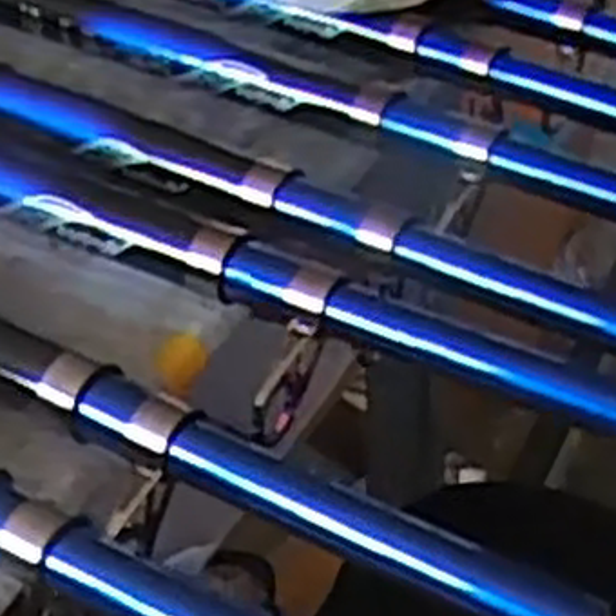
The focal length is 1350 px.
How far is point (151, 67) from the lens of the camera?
456 millimetres

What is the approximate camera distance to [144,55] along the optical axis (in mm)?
456

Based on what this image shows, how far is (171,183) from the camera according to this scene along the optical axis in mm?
391

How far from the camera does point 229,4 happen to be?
0.492 m

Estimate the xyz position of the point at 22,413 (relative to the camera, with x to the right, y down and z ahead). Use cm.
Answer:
(-6.7, 2.5, 32.0)

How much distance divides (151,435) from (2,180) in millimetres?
114

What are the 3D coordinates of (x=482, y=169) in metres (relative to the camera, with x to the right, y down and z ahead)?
(0.052, -0.041, 0.402)

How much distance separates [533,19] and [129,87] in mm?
144

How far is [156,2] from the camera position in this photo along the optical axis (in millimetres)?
513

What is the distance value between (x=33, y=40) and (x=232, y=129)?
0.089 metres

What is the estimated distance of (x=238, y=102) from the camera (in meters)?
0.439

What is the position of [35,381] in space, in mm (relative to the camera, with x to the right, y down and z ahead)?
(-63, 17, 317)

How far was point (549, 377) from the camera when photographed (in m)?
0.316

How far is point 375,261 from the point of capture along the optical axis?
36.7 cm

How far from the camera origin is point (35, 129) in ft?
1.359
